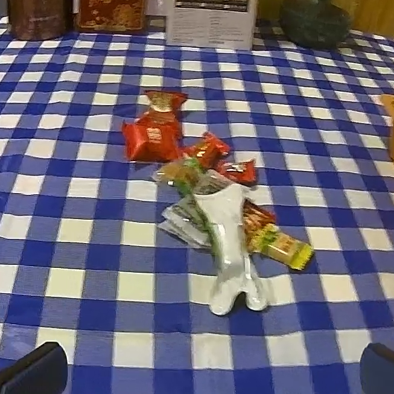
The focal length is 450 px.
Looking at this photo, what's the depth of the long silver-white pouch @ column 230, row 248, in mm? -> 348mm
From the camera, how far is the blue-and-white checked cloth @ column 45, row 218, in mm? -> 380mm
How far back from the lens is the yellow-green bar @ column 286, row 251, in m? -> 0.366m
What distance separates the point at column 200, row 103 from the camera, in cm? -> 55.1cm
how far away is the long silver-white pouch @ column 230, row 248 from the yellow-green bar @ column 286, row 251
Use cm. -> 5.1cm
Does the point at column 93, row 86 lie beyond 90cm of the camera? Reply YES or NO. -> NO
